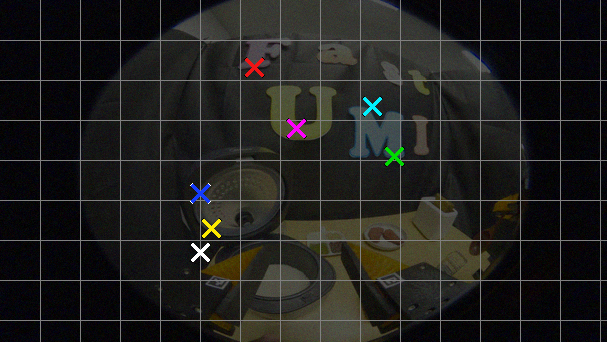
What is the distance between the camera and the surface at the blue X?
around 21.5 cm
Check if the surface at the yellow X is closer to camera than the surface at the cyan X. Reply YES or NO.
YES
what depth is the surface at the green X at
around 77.4 cm
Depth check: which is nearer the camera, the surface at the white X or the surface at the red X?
the surface at the red X
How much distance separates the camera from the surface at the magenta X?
around 68.9 cm
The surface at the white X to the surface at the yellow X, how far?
around 83.4 cm
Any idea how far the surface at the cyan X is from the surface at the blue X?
around 87.3 cm
